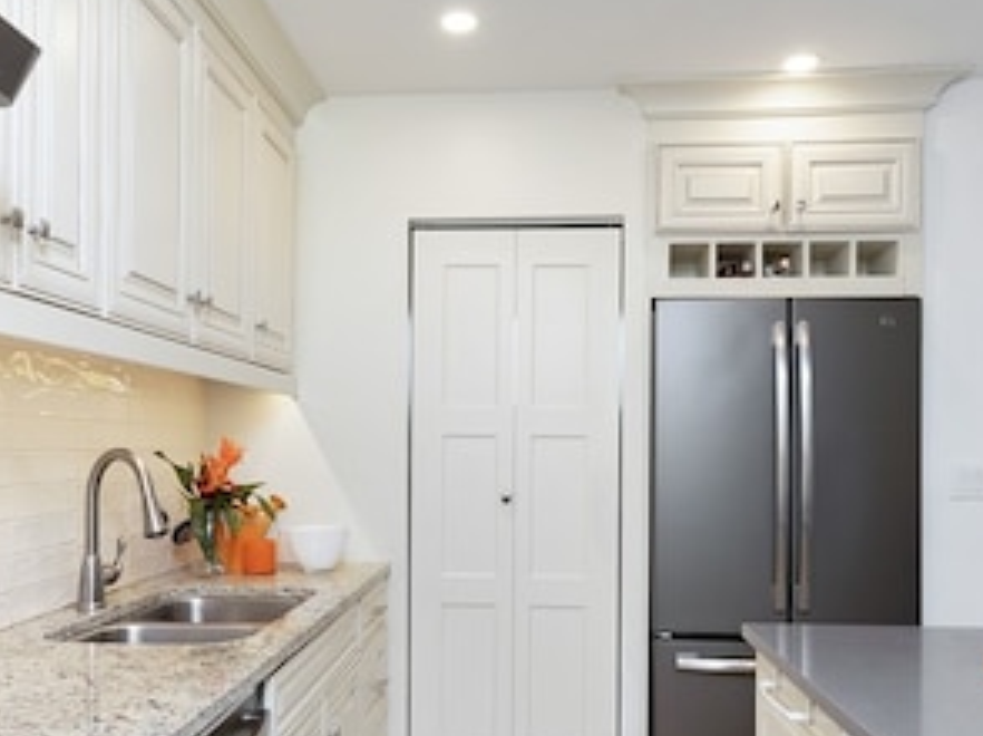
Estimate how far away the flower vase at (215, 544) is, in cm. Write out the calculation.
Endpoints: (215, 509), (215, 573)
Actual size ≈ 20.5 cm
Size in the image = 573 − 509 = 64 px
Focal length ≈ 940 px
Depth = focal length × actual size ÷ size in the image = 940 × 20.5 ÷ 64 = 301.1 cm
